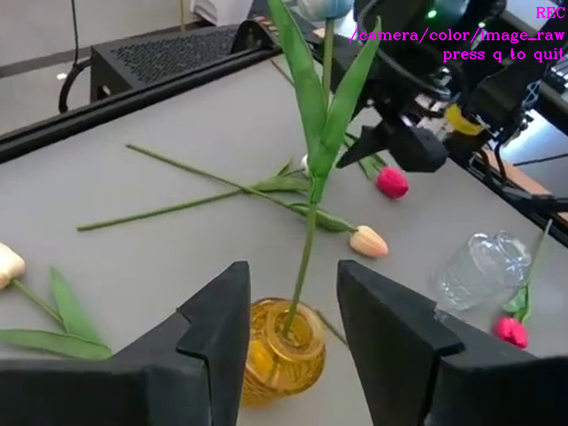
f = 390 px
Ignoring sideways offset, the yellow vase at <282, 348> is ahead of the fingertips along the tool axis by 0.120 meters.
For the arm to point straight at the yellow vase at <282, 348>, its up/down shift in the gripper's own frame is 0.119 meters down.
